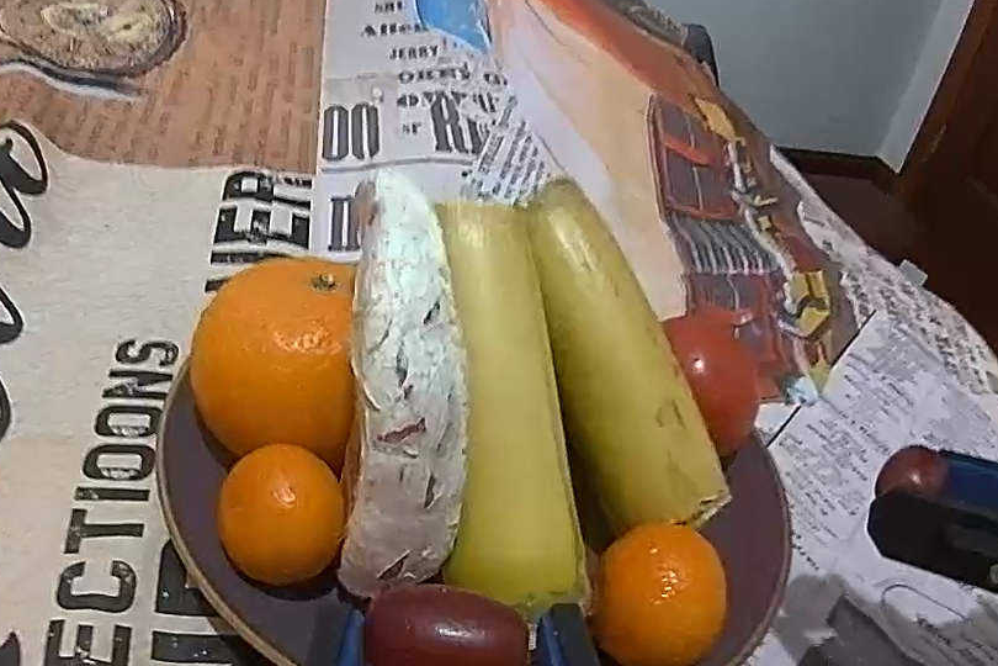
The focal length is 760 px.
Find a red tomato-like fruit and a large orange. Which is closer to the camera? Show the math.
Red tomato-like fruit: pixel (725, 382), depth ≈ 22.8 cm
Large orange: pixel (272, 338), depth ≈ 18.9 cm
Depths: 18.9 < 22.8
Closer: large orange
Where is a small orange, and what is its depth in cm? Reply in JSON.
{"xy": [663, 588], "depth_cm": 17.1}
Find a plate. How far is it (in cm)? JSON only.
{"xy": [752, 533], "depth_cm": 22.4}
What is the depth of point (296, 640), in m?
0.169
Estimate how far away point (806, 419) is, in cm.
28.0
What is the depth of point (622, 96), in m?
0.416
